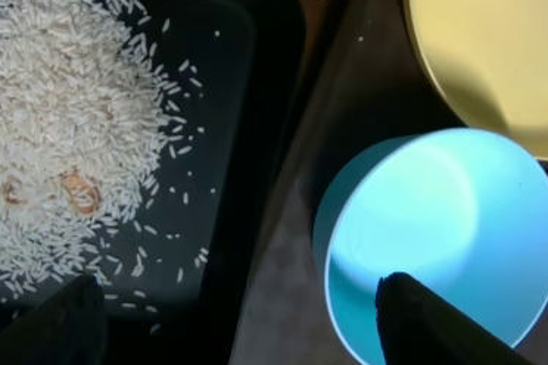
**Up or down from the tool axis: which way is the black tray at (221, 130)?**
Down.

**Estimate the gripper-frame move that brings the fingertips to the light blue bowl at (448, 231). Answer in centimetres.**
11.6 centimetres to the right / 9.3 centimetres down / 13.9 centimetres forward.

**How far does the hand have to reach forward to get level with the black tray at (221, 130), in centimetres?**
13.5 centimetres.

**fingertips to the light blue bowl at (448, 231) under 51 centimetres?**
Yep.

